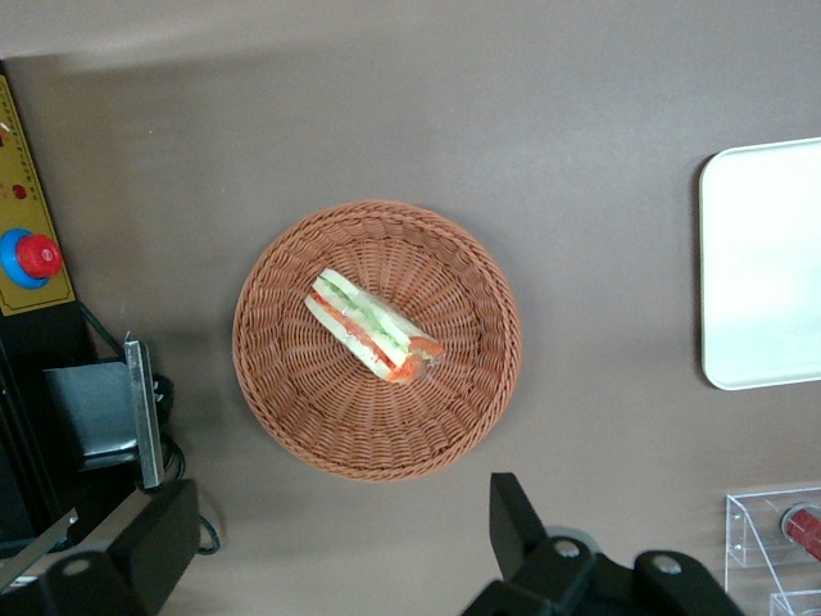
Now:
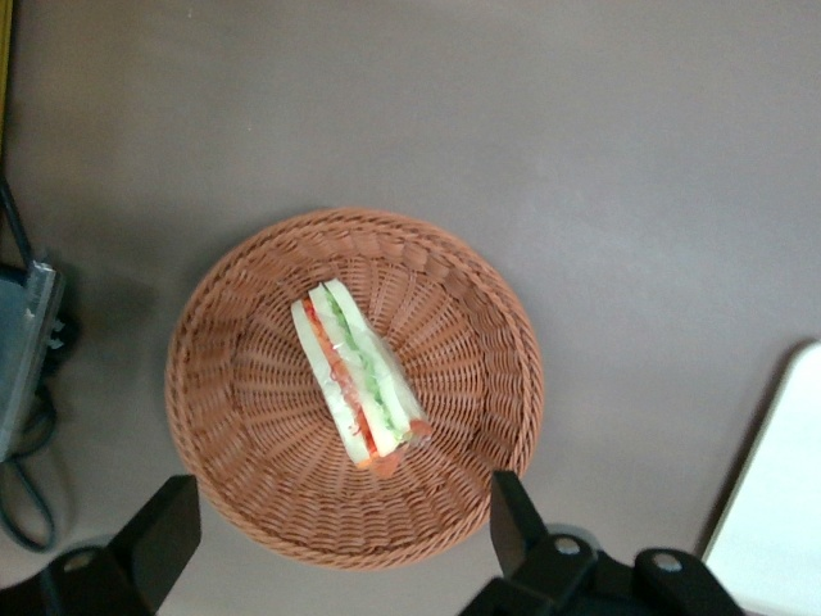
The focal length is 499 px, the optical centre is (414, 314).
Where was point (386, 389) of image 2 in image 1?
[386, 323]
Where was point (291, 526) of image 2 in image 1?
[374, 459]
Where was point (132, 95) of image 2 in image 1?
[136, 205]
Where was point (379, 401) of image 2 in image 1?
[384, 333]
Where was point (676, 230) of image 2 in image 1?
[562, 121]
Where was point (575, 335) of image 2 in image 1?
[522, 234]
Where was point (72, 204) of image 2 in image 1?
[129, 298]
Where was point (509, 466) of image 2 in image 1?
[507, 349]
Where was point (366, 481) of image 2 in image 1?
[415, 407]
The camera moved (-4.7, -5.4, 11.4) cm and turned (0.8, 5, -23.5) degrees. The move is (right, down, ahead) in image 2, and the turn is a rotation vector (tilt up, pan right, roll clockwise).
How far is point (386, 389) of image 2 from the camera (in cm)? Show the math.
Match in image 1: (386, 323)
Lens distortion: small
Without the rotation = (386, 323) rotated by (-0.8, -5, 23.5) degrees = (340, 309)
Shift in y = 309 - 389 = -80 px
Pixels from centre = 309 - 314 = -5 px
Depth = (focal length × move down - pixels from centre × move ahead) / shift = (499 × (-5.4) - (-5) × 11.4) / (-80) = (-2694.6 - (-57)) / (-80) = -2637.6 / (-80) = 33.0 cm
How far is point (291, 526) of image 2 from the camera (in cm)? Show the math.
Match in image 1: (374, 459)
Lens distortion: small
Without the rotation = (374, 459) rotated by (-0.8, -5, 23.5) degrees = (273, 431)
Shift in y = 431 - 526 = -95 px
Pixels from centre = 431 - 314 = 117 px
Depth = (focal length × move down - pixels from centre × move ahead) / shift = (499 × (-5.4) - 117 × 11.4) / (-95) = (-2694.6 - 1333.8) / (-95) = -4028.4 / (-95) = 42.4 cm
